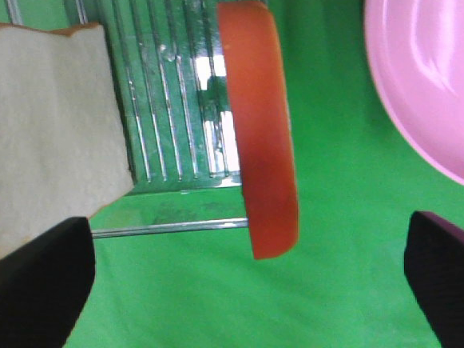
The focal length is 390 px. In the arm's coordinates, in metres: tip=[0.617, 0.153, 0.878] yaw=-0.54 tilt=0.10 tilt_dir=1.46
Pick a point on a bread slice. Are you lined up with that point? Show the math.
Bread slice: at (61, 160)
Where the gripper would land: (250, 222)
Offset right in the picture: about -0.096 m
Offset up in the picture: about -0.003 m
Picture right, in the arm's axes = (cos(yaw), sin(yaw)) = (cos(-0.54), sin(-0.54)) = (0.858, -0.514)
Picture up, in the arm's axes = (-sin(yaw), cos(yaw)) = (0.514, 0.858)
Move = offset right * picture right + offset up * picture up = -0.096 * (0.858, -0.514) + (-0.003) * (0.514, 0.858) = (-0.084, 0.047) m
Target = tip + move = (0.617, 0.153) + (-0.084, 0.047) = (0.533, 0.200) m
Length of the move = sqrt((-0.084)^2 + 0.047^2) = 0.096 m
Lined up (within 0.02 m)? 0.096 >= 0.02, so no
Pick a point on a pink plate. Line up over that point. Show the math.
Pink plate: at (436, 23)
Where the gripper would land: (250, 222)
Offset right in the picture: about 0.105 m
Offset up in the picture: about 0.068 m
Picture right, in the arm's axes = (cos(yaw), sin(yaw)) = (cos(-0.54), sin(-0.54)) = (0.858, -0.514)
Picture up, in the arm's axes = (-sin(yaw), cos(yaw)) = (0.514, 0.858)
Move = offset right * picture right + offset up * picture up = 0.105 * (0.858, -0.514) + 0.068 * (0.514, 0.858) = (0.125, 0.004) m
Target = tip + move = (0.617, 0.153) + (0.125, 0.004) = (0.742, 0.157) m
Length of the move = sqrt(0.125^2 + 0.004^2) = 0.125 m
Already lined up (within 0.02 m)? 0.125 >= 0.02, so no
